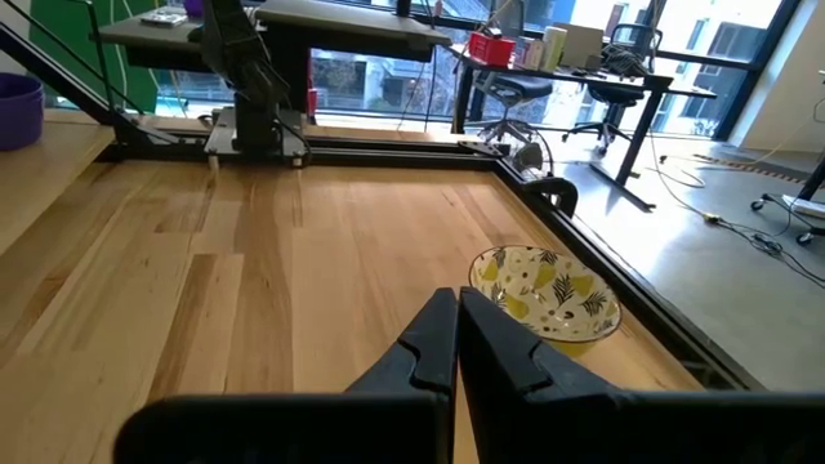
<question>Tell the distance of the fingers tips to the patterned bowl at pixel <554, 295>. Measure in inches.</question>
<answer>Roughly 11.5 inches.</answer>
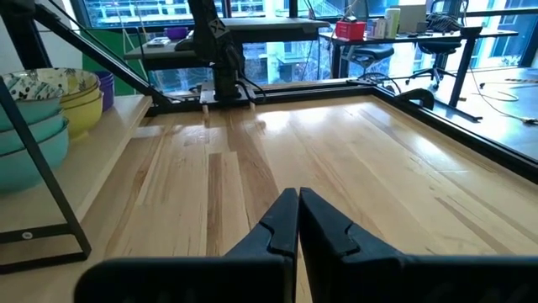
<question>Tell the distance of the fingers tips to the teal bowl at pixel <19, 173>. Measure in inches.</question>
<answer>Roughly 11.4 inches.</answer>
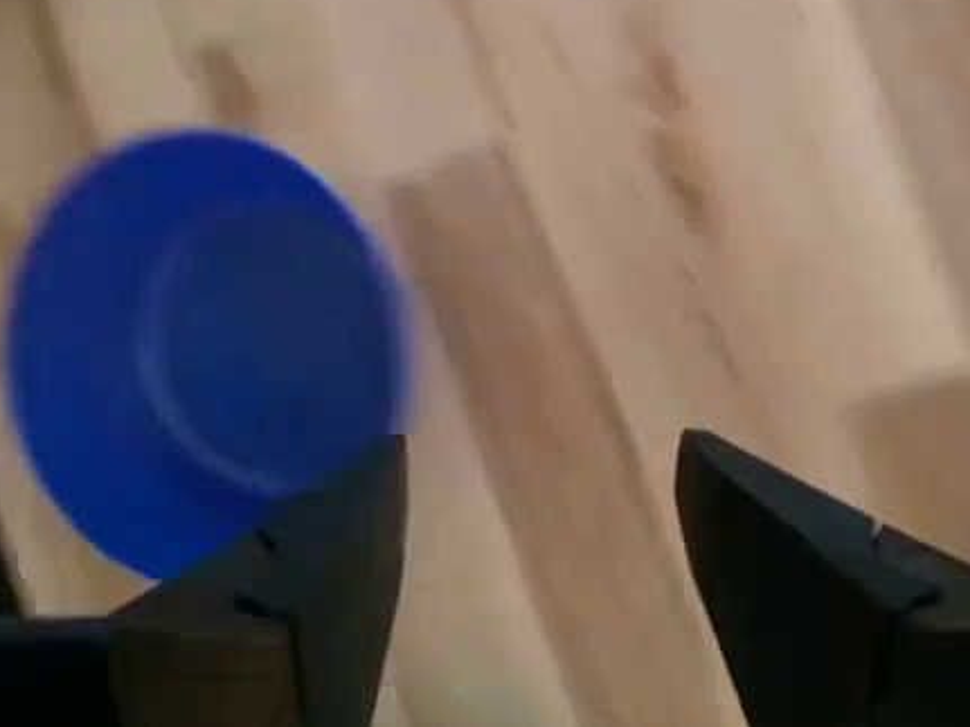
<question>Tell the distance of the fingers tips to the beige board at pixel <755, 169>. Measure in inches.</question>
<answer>Roughly 4.6 inches.</answer>
